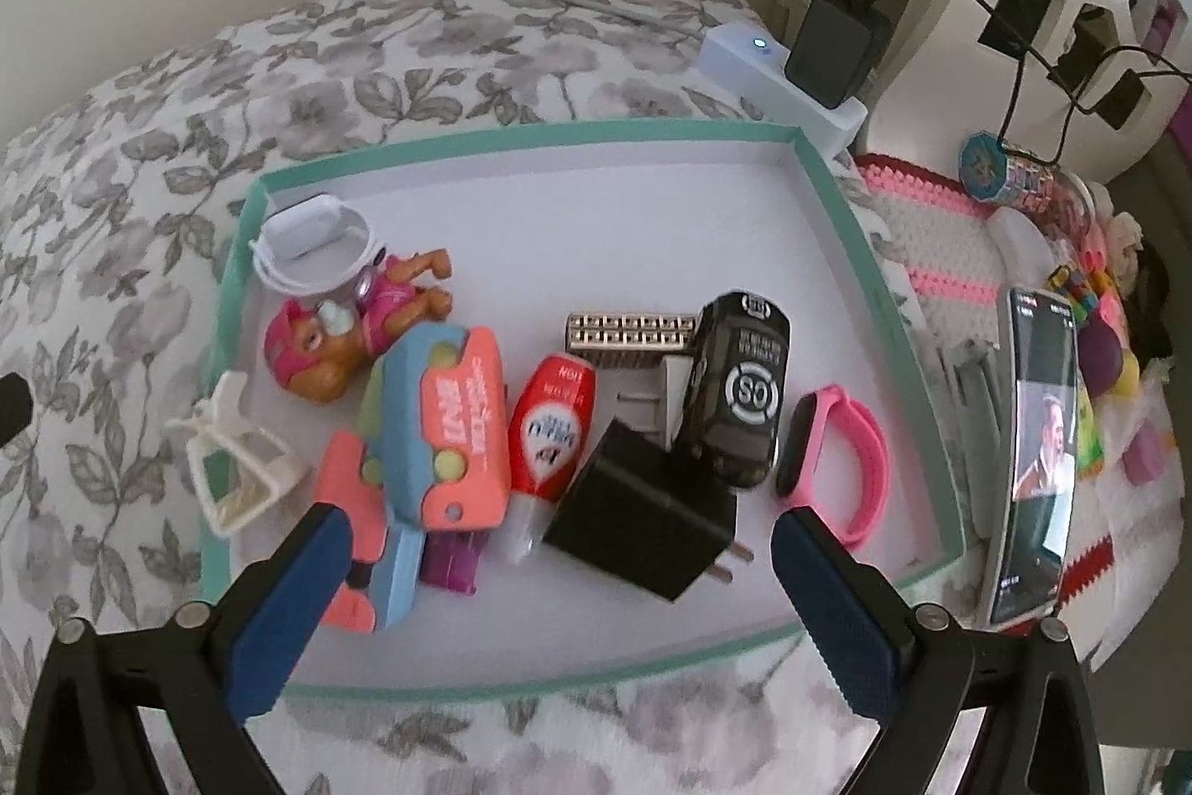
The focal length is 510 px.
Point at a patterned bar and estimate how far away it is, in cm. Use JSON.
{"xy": [626, 333], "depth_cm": 18.8}
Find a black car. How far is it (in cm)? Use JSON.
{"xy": [738, 388], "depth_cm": 14.3}
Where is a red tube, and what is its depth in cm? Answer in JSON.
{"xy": [548, 437], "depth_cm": 17.1}
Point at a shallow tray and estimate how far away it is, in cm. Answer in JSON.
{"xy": [533, 135], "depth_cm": 22.7}
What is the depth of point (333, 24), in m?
0.32
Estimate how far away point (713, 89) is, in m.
0.29
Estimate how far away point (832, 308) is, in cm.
22.0
